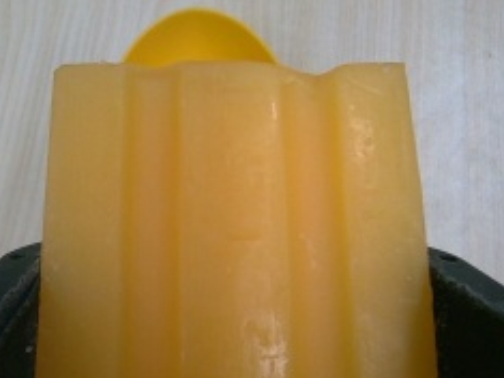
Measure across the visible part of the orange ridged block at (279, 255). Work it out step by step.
Real span ≈ 6.6 cm
Edge pixels: (41, 255), (425, 255)
Span in the image = 425 - 41 = 384 px
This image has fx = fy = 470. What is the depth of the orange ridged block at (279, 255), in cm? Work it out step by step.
Distance = focal length · real span / span in the image = 470 · 6.6 / 384 = 8.1 cm
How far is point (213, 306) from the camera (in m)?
0.076
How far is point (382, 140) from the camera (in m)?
0.082
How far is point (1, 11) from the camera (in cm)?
26.5
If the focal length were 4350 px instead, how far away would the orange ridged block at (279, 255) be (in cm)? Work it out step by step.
Distance = focal length · real span / span in the image = 4350 · 6.6 / 384 = 74.8 cm
